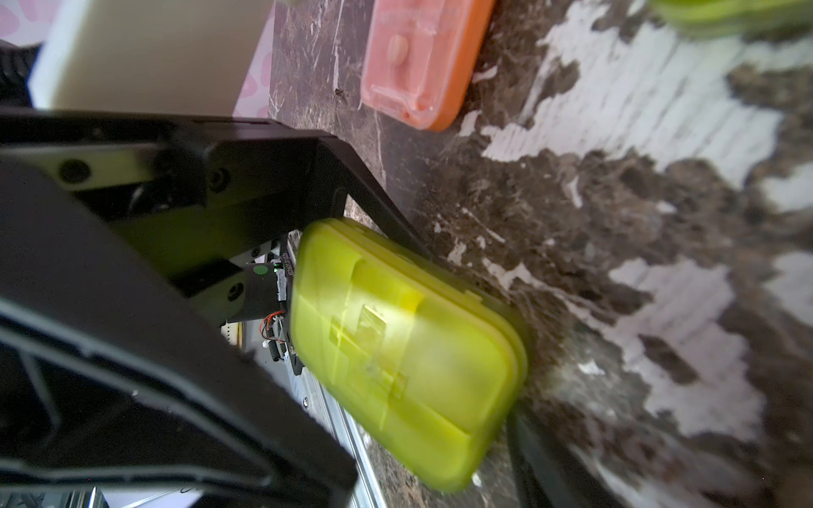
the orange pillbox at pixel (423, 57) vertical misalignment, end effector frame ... up: 102 millimeters
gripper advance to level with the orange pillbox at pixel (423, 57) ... 67 millimeters
